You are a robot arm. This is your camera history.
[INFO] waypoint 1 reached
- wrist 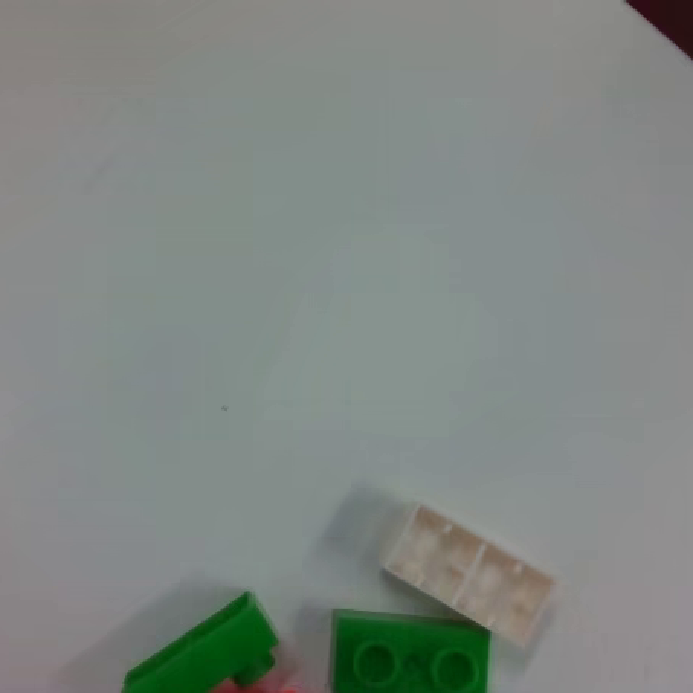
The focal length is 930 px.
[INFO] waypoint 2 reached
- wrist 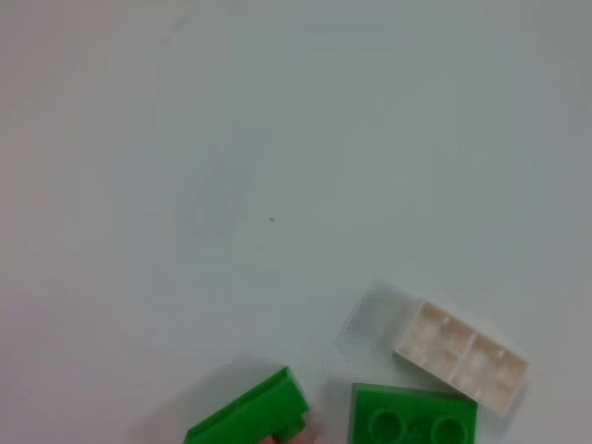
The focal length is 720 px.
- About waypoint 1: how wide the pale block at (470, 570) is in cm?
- 1.5 cm.
